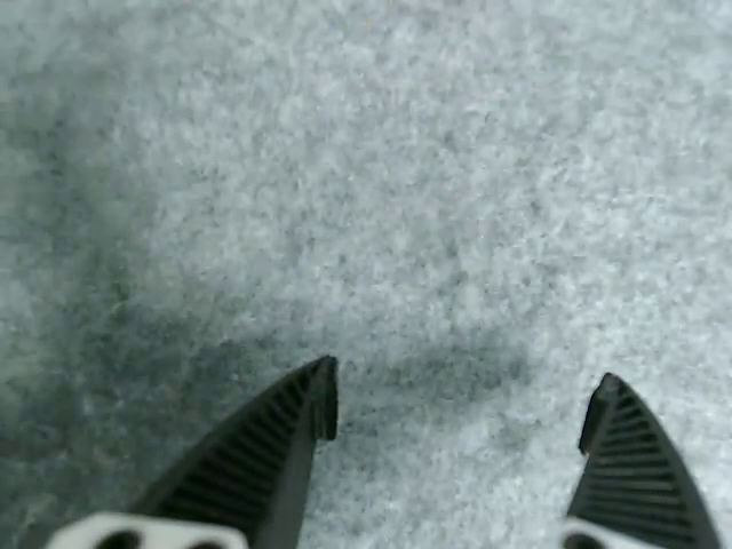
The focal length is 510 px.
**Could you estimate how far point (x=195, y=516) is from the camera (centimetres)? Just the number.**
7.8

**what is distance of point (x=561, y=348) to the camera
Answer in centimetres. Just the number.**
14.0

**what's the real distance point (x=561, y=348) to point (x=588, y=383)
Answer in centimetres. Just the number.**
1.2

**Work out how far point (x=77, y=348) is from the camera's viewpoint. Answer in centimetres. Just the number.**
13.3

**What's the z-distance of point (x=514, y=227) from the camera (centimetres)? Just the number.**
14.4

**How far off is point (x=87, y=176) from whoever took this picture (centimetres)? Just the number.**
14.1

